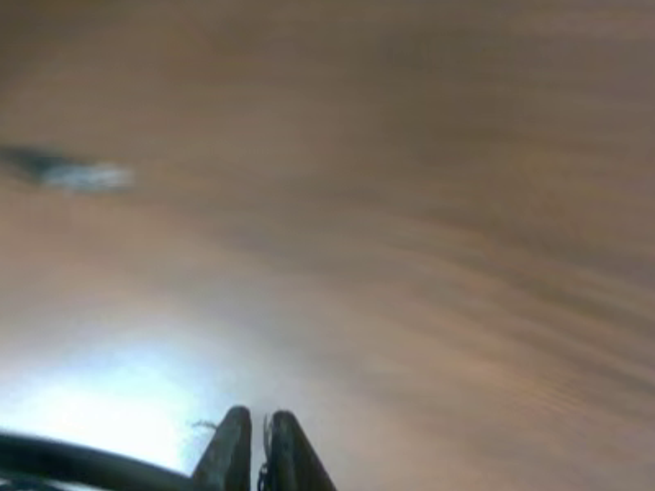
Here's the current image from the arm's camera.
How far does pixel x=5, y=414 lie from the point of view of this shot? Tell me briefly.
The camera is separated from pixel x=5, y=414 by 41.0 cm.
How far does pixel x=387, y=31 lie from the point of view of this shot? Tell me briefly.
The camera is separated from pixel x=387, y=31 by 29.9 cm.
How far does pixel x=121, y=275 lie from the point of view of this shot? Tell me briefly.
The camera is separated from pixel x=121, y=275 by 37.0 cm.
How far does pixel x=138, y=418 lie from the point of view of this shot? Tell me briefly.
The camera is separated from pixel x=138, y=418 by 34.1 cm.
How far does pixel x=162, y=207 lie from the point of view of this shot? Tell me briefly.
The camera is separated from pixel x=162, y=207 by 36.0 cm.
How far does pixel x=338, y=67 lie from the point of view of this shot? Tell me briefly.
The camera is separated from pixel x=338, y=67 by 31.1 cm.
